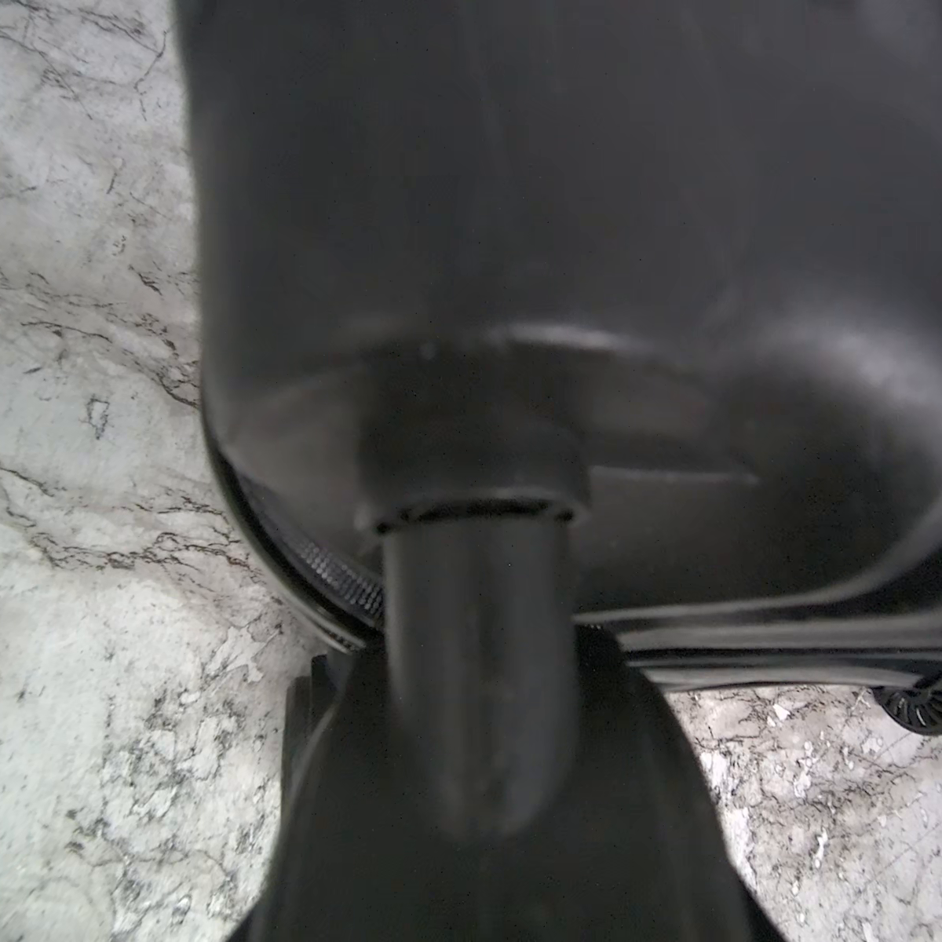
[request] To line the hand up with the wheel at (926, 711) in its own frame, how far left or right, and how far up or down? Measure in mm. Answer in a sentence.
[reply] Aligning the claw with the wheel at (926, 711) in the gripper's own frame takes 234 millimeters to the right and 144 millimeters down.
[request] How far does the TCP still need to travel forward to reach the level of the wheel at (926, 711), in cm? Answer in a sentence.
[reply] In the gripper's forward direction, the gap from the tips to the wheel at (926, 711) measures 13.9 centimeters.
